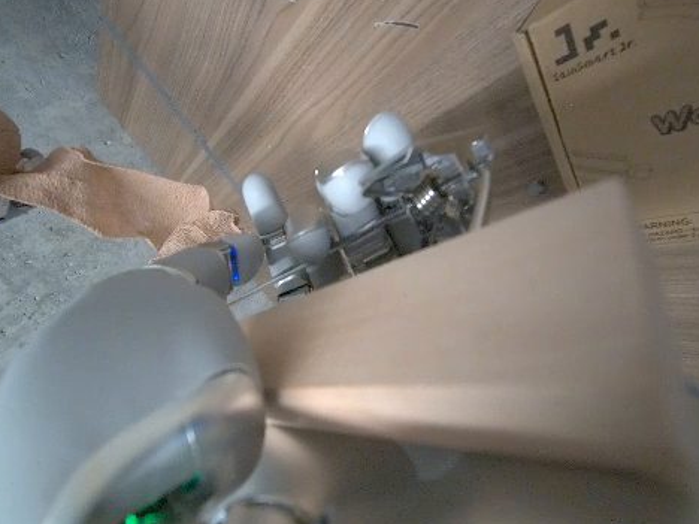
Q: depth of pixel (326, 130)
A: ~38.2 cm
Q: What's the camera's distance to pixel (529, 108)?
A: ~26.8 cm
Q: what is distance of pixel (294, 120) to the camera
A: ~39.5 cm
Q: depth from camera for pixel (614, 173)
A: ~20.5 cm
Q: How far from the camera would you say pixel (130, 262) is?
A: ~63.5 cm
